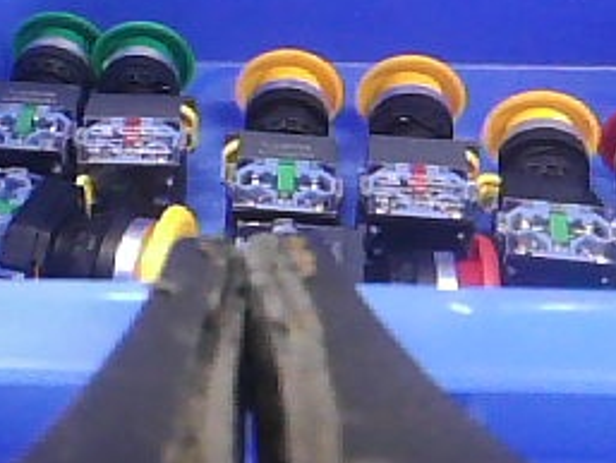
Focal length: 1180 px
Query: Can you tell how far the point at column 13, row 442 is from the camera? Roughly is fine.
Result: approx. 15 centimetres
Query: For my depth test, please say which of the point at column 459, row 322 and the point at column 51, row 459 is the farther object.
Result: the point at column 459, row 322
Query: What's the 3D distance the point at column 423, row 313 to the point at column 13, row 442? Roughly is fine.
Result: approx. 5 centimetres
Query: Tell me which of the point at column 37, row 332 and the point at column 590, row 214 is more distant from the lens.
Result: the point at column 590, row 214
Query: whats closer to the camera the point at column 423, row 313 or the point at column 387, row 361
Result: the point at column 387, row 361
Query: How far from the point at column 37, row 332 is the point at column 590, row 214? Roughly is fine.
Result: approx. 25 centimetres
